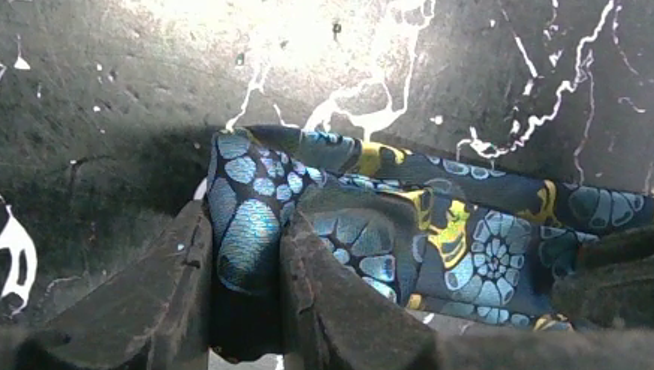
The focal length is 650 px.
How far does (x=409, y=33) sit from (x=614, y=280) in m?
0.100

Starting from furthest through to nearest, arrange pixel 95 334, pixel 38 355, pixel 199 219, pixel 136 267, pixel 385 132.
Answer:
1. pixel 385 132
2. pixel 199 219
3. pixel 136 267
4. pixel 95 334
5. pixel 38 355

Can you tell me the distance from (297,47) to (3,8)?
90 millimetres

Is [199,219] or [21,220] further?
[21,220]

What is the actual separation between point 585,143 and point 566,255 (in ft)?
0.177

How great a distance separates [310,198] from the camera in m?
0.159

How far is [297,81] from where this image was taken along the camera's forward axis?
0.687 feet

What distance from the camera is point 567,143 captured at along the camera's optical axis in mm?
252

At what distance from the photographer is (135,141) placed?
19.4 centimetres

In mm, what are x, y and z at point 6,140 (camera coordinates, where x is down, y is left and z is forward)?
(-13, 94, 180)

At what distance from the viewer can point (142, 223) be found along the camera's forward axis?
19.9cm

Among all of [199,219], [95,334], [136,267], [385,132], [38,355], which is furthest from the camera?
[385,132]

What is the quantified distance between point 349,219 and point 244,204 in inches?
1.39

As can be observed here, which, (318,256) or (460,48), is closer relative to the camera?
(318,256)

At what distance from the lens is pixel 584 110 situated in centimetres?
25.2

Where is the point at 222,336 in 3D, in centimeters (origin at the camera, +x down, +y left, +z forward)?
(3.1, 2.2, 13.4)

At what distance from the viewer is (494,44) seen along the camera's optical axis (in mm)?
234

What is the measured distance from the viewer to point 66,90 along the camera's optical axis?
0.603 ft

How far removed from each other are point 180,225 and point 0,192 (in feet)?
0.286

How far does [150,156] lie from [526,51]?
0.138 metres

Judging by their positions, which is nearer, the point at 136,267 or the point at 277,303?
the point at 136,267

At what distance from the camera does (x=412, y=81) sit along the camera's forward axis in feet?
0.736

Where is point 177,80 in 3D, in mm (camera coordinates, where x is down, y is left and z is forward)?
(-32, 47, 195)
